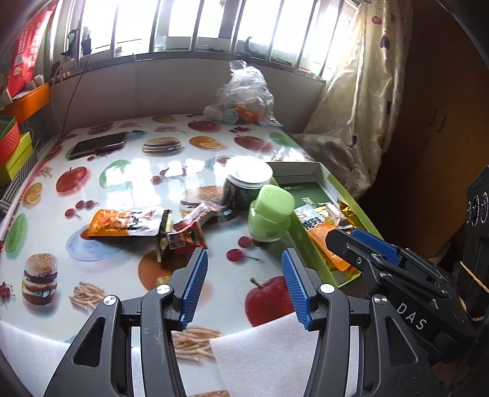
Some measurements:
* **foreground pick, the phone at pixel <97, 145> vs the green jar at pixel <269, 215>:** the green jar
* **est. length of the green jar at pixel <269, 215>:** 0.076 m
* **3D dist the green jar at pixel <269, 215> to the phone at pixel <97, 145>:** 0.445 m
